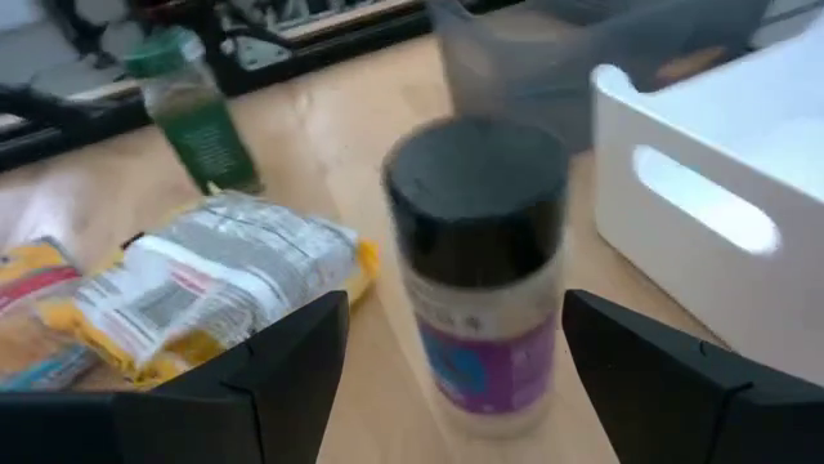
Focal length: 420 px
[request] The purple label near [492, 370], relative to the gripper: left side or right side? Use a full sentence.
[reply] The lateral correction needed for the purple label near [492, 370] is to the right.
